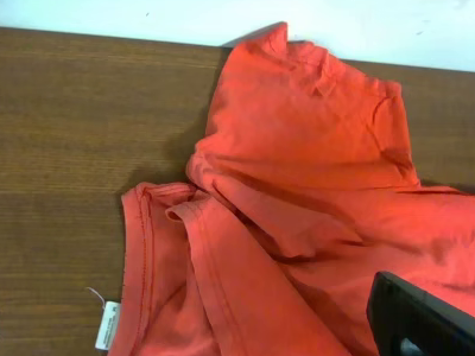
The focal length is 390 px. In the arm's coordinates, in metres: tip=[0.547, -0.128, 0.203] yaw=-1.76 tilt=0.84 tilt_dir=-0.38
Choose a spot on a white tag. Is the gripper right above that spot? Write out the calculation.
White tag: pixel (106, 326)
Going straight down, the gripper lands at: (125, 301)
Offset right in the picture ≈ -0.012 m
Offset up in the picture ≈ -0.017 m
Picture right, in the arm's axes = (cos(yaw), sin(yaw)) = (cos(-1.76), sin(-1.76)) = (-0.188, -0.982)
Picture up, in the arm's axes = (-sin(yaw), cos(yaw)) = (0.982, -0.188)
Move = offset right * picture right + offset up * picture up = -0.012 * (-0.188, -0.982) + (-0.017) * (0.982, -0.188) = (-0.014, 0.015) m
New position = tip + move = (0.547, -0.128) + (-0.014, 0.015) = (0.533, -0.113) m
Distance to move = sqrt((-0.014)^2 + 0.015^2) = 0.021 m
Lined up (within 0.02 m)? 0.021 >= 0.02, so no
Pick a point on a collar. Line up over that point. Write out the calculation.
Collar: pixel (309, 63)
Going straight down, the gripper lands at: (125, 301)
Offset right in the picture ≈ 0.158 m
Offset up in the picture ≈ 0.216 m
Picture right, in the arm's axes = (cos(yaw), sin(yaw)) = (cos(-1.76), sin(-1.76)) = (-0.188, -0.982)
Picture up, in the arm's axes = (-sin(yaw), cos(yaw)) = (0.982, -0.188)
Move = offset right * picture right + offset up * picture up = 0.158 * (-0.188, -0.982) + 0.216 * (0.982, -0.188) = (0.182, -0.196) m
New position = tip + move = (0.547, -0.128) + (0.182, -0.196) = (0.729, -0.324) m
Distance to move = sqrt(0.182^2 + (-0.196)^2) = 0.267 m
Lined up already (within 0.02 m)? 0.267 >= 0.02, so no
